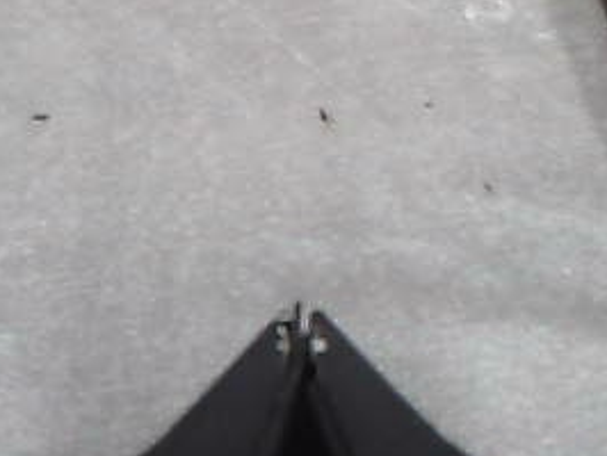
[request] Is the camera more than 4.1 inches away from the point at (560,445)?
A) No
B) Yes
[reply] B) Yes
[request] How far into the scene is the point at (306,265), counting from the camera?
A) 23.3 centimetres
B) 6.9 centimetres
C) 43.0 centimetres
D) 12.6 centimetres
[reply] A) 23.3 centimetres
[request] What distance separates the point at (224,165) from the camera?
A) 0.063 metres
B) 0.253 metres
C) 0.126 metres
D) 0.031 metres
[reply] B) 0.253 metres
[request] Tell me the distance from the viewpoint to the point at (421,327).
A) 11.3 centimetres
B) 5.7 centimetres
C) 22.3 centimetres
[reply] C) 22.3 centimetres
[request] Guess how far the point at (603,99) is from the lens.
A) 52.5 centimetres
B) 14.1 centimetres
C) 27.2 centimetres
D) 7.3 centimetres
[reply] C) 27.2 centimetres
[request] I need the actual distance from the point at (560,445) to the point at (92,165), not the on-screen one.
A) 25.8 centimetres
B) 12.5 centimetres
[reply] B) 12.5 centimetres
